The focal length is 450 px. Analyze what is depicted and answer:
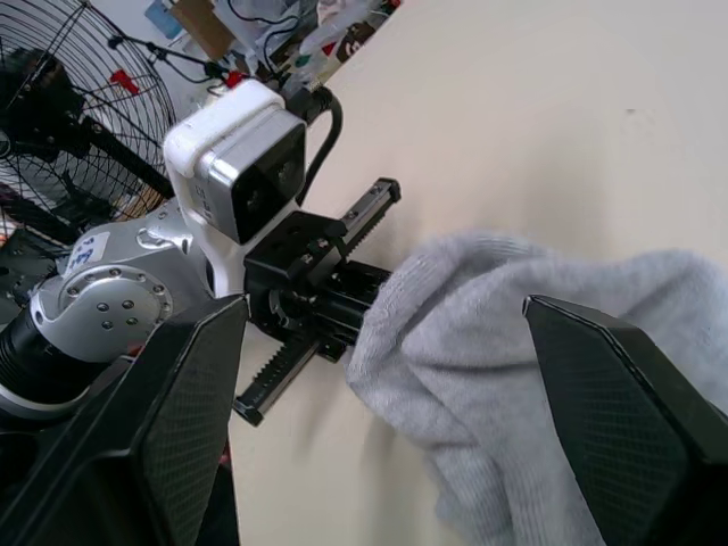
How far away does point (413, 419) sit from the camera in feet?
0.477

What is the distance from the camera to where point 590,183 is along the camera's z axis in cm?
20.7

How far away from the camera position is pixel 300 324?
204 millimetres

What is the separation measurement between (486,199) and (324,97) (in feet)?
0.337

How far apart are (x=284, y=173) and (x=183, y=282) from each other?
0.294ft

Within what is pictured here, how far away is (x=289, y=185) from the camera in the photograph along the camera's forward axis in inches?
7.19

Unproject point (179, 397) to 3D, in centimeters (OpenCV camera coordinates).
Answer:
(-2.6, 1.8, 6.4)

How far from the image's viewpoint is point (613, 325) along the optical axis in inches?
3.03

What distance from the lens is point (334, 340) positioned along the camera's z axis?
0.211 metres

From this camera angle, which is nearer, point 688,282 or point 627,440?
point 627,440

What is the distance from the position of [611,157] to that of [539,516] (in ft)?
0.537

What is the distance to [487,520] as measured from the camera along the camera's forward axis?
0.135 meters

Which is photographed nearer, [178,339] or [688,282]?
[178,339]

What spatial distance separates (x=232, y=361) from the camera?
0.091 meters

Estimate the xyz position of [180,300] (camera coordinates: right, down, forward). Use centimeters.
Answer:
(-9.3, 1.5, 22.7)

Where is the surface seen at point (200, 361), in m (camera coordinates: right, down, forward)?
(-0.026, 0.015, 0.072)

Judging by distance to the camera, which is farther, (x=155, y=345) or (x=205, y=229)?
(x=205, y=229)

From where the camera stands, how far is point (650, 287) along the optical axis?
0.130m

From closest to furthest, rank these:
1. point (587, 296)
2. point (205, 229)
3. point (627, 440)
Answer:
point (627, 440) < point (587, 296) < point (205, 229)

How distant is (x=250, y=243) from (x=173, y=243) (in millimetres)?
44

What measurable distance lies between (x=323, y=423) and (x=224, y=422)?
149 mm

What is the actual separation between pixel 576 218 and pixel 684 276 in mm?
75

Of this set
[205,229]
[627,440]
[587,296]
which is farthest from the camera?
[205,229]
